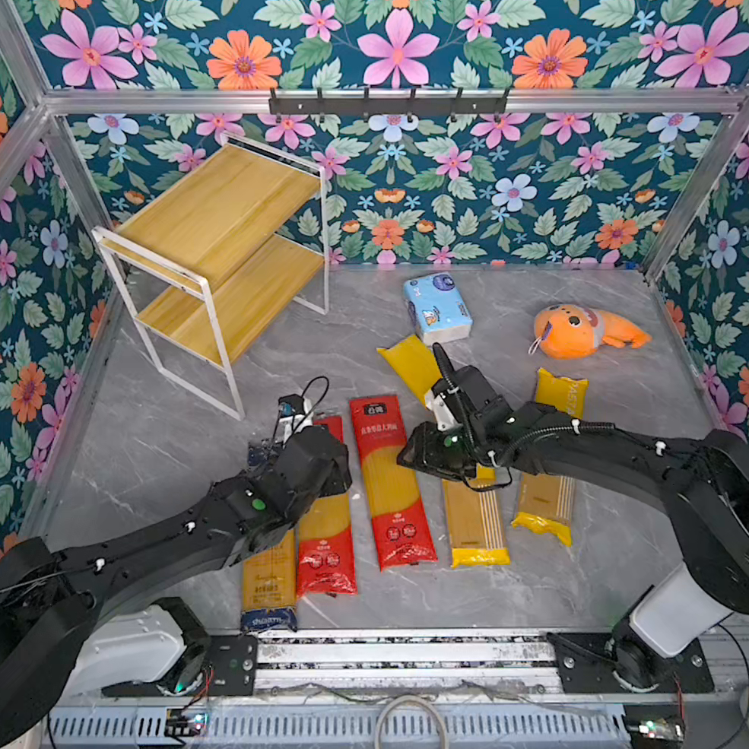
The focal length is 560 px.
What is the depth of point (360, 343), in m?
1.12
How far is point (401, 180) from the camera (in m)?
1.09
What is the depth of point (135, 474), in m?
0.94
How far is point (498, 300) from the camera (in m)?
1.18
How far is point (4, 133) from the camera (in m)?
0.88
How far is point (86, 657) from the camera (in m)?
0.50
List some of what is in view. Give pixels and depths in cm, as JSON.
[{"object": "orange plush fish toy", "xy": [566, 330], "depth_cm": 101.8}, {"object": "white frame wooden shelf rack", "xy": [236, 239], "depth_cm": 81.5}]
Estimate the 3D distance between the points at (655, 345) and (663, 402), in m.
0.13
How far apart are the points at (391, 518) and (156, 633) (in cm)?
37.6
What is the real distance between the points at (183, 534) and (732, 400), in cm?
98.8
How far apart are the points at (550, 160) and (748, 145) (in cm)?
32.8
